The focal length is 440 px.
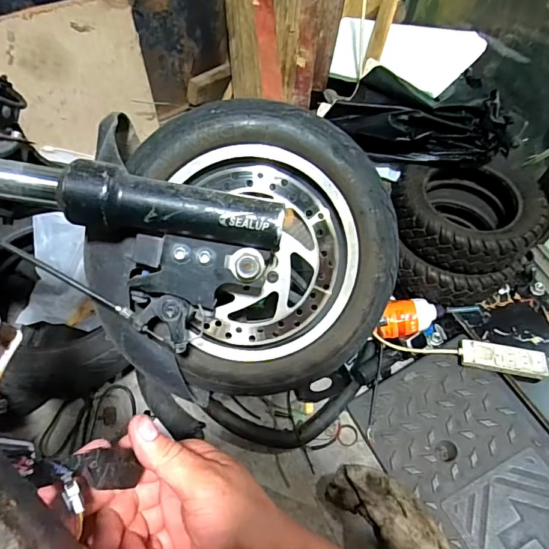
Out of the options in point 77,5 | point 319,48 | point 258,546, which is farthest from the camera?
point 319,48

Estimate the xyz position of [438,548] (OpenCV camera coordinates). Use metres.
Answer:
(0.249, 0.414, 0.666)

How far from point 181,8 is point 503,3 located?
1.925ft

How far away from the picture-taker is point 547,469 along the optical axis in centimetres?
70.1

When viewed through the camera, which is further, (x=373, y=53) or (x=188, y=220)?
(x=373, y=53)

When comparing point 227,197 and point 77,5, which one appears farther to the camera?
point 77,5

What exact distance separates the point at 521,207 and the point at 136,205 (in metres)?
0.729

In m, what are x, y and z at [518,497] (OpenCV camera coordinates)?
(0.382, 0.350, 0.691)

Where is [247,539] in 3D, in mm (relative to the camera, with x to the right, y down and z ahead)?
(-16, 161, 268)

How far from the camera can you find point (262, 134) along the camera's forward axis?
1.114 feet

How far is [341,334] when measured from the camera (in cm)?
36.5

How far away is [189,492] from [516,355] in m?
0.687

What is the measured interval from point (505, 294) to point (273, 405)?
500 millimetres

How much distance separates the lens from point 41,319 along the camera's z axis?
755 mm

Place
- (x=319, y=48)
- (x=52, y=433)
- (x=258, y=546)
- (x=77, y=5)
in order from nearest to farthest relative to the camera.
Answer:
1. (x=258, y=546)
2. (x=77, y=5)
3. (x=52, y=433)
4. (x=319, y=48)

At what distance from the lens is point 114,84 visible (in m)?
0.781

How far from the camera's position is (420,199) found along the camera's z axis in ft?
2.537

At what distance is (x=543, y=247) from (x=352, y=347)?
761 millimetres

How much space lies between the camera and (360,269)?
0.362 metres

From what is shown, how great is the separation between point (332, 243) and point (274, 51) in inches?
25.34

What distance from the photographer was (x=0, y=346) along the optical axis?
330 millimetres

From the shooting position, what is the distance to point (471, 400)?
760 mm
